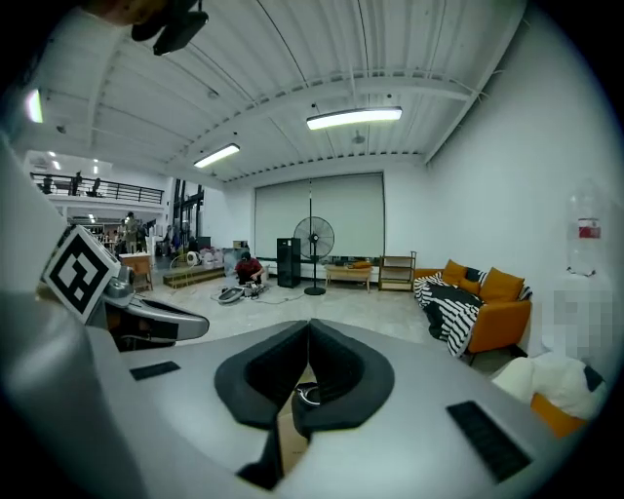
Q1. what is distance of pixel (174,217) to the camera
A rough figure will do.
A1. 5.9 m

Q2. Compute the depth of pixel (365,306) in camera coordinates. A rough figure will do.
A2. 2.0 m

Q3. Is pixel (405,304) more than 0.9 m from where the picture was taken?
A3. Yep

